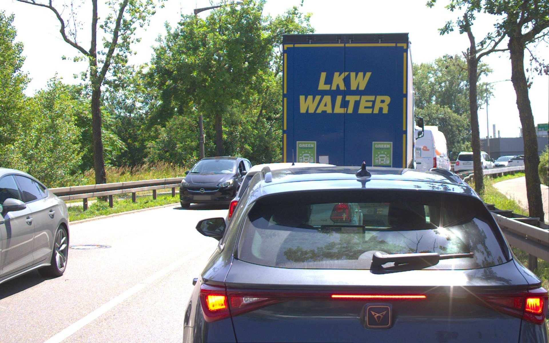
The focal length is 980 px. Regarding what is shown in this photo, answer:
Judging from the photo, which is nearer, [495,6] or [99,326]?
[99,326]

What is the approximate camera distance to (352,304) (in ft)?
12.8

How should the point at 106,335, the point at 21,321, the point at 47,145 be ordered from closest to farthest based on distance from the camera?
1. the point at 106,335
2. the point at 21,321
3. the point at 47,145

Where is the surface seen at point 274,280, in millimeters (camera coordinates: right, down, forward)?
(8, 454, 3985)

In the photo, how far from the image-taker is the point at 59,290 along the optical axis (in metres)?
11.0

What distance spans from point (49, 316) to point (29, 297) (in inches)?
44.3

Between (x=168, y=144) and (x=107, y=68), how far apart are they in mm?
27990

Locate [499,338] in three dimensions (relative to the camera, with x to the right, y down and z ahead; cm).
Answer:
(91, 68, 393)

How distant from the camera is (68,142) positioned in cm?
3770

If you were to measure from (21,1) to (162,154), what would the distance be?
2996cm

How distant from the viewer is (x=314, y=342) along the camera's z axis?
391 cm

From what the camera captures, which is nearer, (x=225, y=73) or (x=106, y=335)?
(x=106, y=335)

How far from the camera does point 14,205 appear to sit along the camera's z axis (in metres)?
10.7

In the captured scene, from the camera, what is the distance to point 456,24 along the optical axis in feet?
51.4

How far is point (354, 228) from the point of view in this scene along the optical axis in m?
4.23

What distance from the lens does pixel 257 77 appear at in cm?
4198

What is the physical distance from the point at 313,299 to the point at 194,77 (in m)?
34.4

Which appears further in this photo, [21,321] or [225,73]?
[225,73]

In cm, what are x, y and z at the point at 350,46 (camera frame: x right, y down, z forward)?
(157, -245, 1986)

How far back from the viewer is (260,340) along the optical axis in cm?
393

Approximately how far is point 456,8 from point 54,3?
14420 millimetres

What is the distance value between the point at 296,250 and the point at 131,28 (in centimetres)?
2503

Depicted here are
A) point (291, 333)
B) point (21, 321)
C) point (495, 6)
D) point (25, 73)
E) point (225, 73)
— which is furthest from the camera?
point (225, 73)
